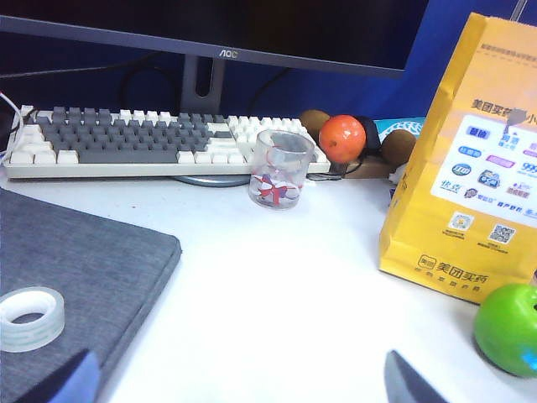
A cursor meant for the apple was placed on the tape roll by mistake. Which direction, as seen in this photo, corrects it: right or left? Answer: right
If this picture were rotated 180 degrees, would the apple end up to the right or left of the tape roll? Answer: left
